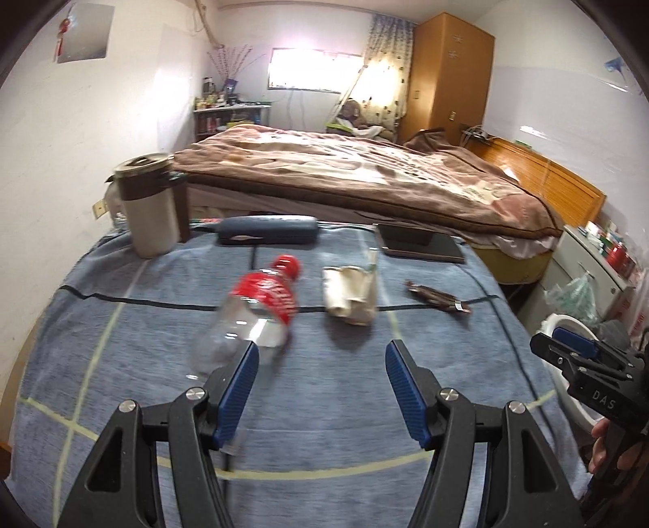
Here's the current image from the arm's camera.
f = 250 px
**Which has the larger depth value, point column 423, row 127 or point column 299, row 325?**
Point column 423, row 127.

**How far is point column 350, row 129 to point column 259, row 278?**
Around 242.9 cm.

**Distance, point column 423, row 127 to point column 402, row 430?**
Around 235.6 cm.

**100 cm — is point column 350, row 129 closer than that to the camera? Yes or no?**
No.

**Between point column 299, row 325 and point column 410, row 113, what's the distance?**
Around 261.9 cm.

**What's the distance from my viewpoint to point column 259, row 278?**
Around 20.3 cm.

